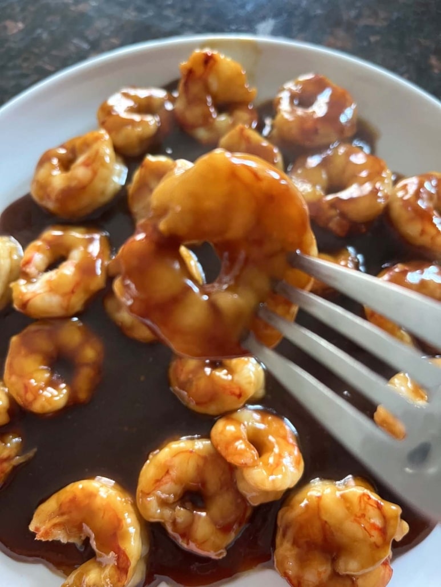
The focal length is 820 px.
which one is more distant the spot at (415, 276) or the spot at (276, 284) the spot at (415, 276)
What's the 3D distance the fork tine @ (342, 366) to the shrimp @ (237, 239), in centimeters? roughly 3.7cm
What's the z-distance of the fork tine @ (342, 366) from the camera, in centimeters? roughly 17.3cm
distance from camera to the shrimp @ (237, 239), in centimeters? roughly 18.3cm
Guess how far the spot at (285, 215) is from the lens. Answer in centimeters. roughly 18.3cm
If I'm looking through this camera, how far away is the spot at (192, 231), in centimeters? roughly 18.2cm
